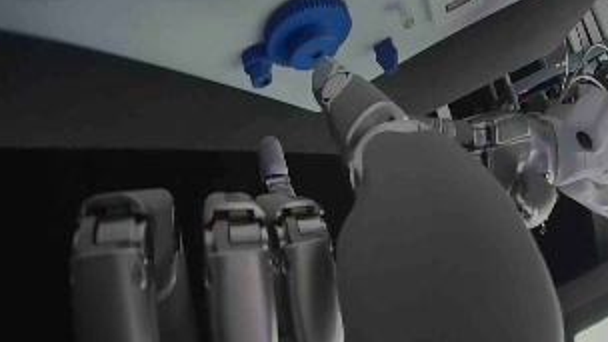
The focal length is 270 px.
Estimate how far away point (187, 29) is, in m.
0.13
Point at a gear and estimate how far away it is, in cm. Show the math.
Location: (303, 29)
Edge pixels: (269, 54), (345, 5)
Apparent span = √((345 − 269)² + (54 − 5)²) = 90 px
Physical span ≈ 5.6 cm
Distance = focal length × physical span / apparent span = 270 × 5.6 / 90 = 16.8 cm
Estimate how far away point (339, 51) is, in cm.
22.8
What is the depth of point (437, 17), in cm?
21.2
